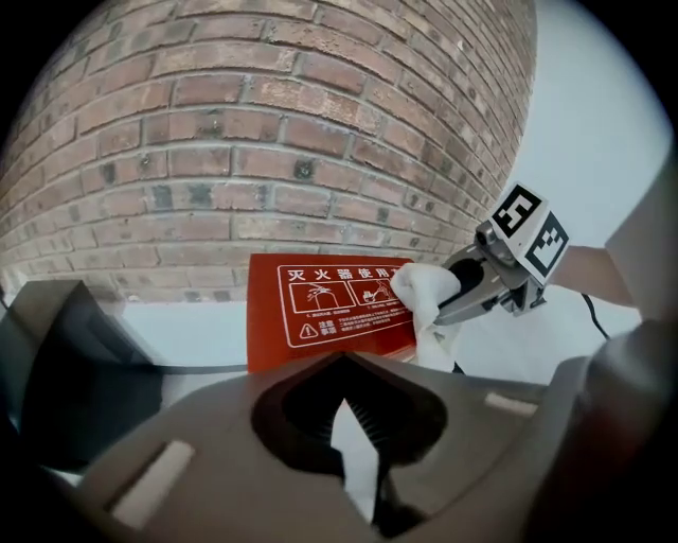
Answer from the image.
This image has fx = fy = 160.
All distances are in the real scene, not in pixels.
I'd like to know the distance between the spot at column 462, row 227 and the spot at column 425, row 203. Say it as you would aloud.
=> eleven inches
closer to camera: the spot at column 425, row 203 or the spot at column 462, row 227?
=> the spot at column 425, row 203
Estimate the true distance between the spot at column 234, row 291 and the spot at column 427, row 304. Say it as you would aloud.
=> sixteen inches
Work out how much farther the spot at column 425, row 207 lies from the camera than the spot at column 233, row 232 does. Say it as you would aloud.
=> five inches
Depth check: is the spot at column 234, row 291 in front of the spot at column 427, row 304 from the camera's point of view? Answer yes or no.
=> no
